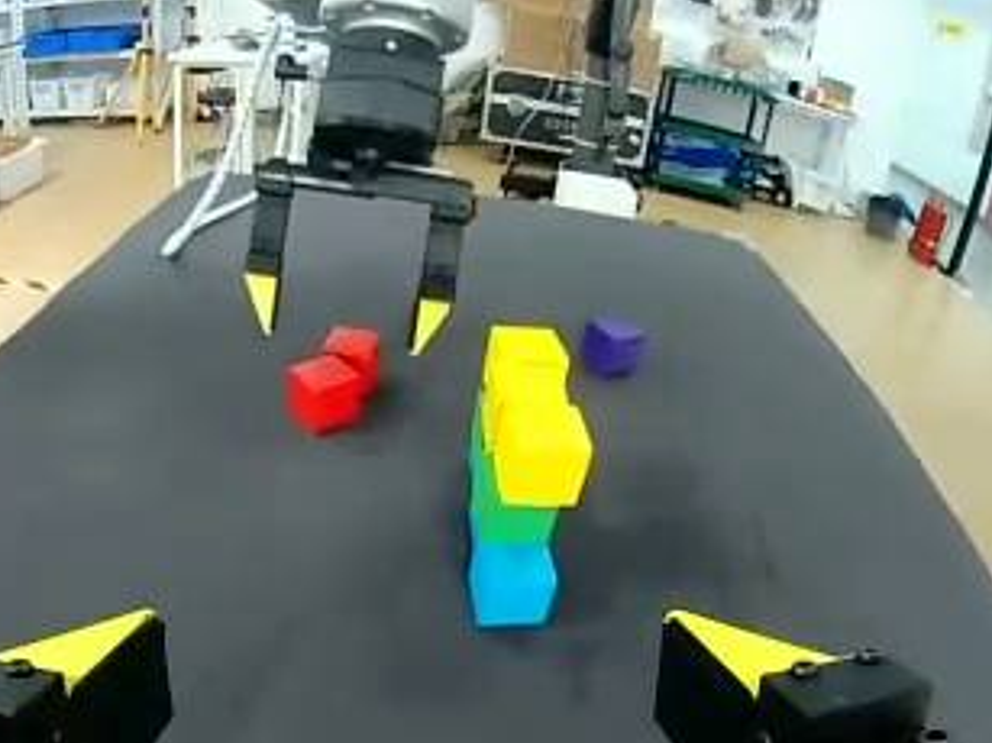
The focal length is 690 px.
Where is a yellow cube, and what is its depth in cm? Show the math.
Position in the image: (541, 453)
Opposite edges: (542, 398), (542, 505)
Span in pixels = 505 − 398 = 107 px
Physical span ≈ 4.2 cm
Depth = focal length × physical span / span in pixels = 690 × 4.2 / 107 = 27.1 cm
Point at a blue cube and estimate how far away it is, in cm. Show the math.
Position in the image: (515, 583)
Opposite edges: (470, 586), (557, 586)
Span in pixels = 557 − 470 = 87 px
Physical span ≈ 3.6 cm
Depth = focal length × physical span / span in pixels = 690 × 3.6 / 87 = 28.6 cm
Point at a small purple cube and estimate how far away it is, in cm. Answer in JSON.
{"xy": [615, 344], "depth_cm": 45.9}
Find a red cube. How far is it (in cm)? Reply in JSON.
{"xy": [327, 392], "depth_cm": 37.4}
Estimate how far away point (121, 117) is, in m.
4.071
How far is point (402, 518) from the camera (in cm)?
33.4
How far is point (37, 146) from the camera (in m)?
2.858
